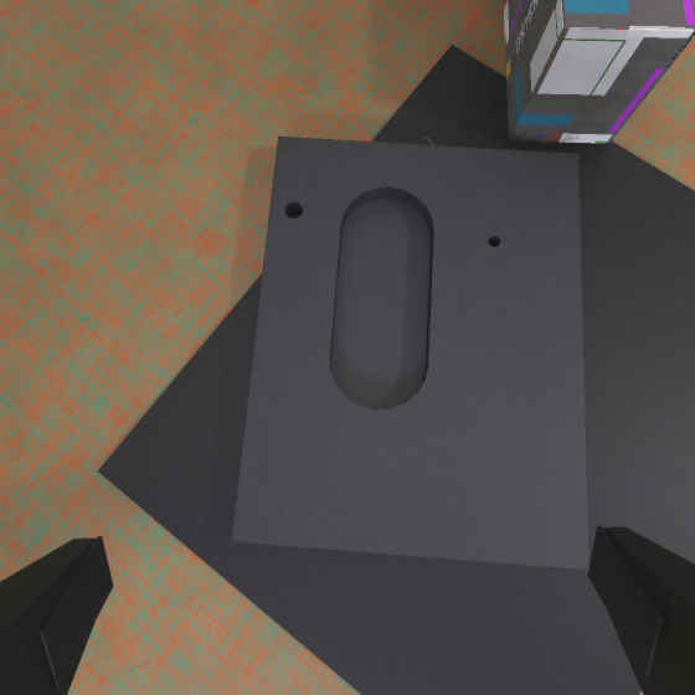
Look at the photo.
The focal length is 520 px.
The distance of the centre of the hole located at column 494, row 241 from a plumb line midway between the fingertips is 14 centimeters.
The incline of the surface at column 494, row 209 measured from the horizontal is 0 degrees.
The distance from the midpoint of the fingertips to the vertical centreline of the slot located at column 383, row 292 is 10 centimeters.
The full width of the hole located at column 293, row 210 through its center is 1 centimeter.
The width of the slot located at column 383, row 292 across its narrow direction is 4 centimeters.
